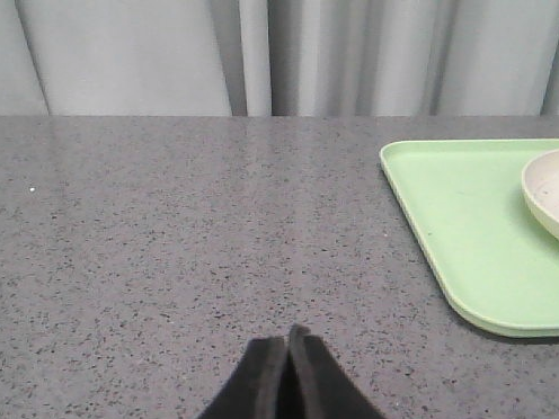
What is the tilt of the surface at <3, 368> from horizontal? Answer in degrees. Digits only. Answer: 0
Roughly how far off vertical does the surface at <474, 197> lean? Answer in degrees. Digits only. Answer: 89
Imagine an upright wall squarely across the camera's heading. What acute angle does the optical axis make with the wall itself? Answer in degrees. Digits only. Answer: 61
